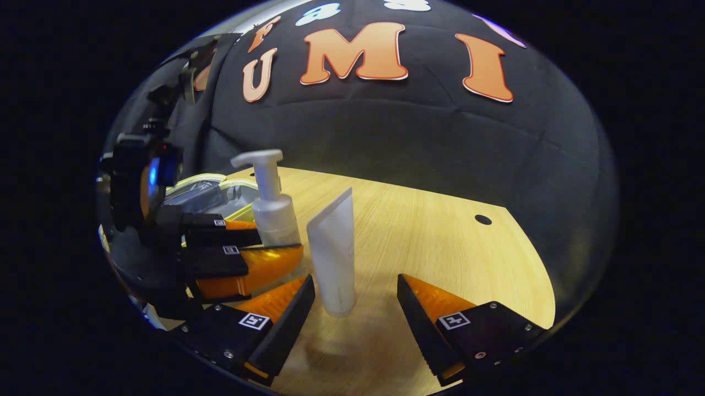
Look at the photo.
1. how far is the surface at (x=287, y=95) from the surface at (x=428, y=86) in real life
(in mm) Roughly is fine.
about 501 millimeters
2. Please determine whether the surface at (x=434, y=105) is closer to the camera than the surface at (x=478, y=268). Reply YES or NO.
NO
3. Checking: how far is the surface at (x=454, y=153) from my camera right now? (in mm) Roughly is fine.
about 453 millimeters
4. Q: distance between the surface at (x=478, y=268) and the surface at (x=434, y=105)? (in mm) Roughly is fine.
about 469 millimeters
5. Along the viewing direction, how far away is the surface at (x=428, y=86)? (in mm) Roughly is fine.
about 361 millimeters
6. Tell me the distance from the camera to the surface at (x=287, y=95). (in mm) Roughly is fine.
about 524 millimeters
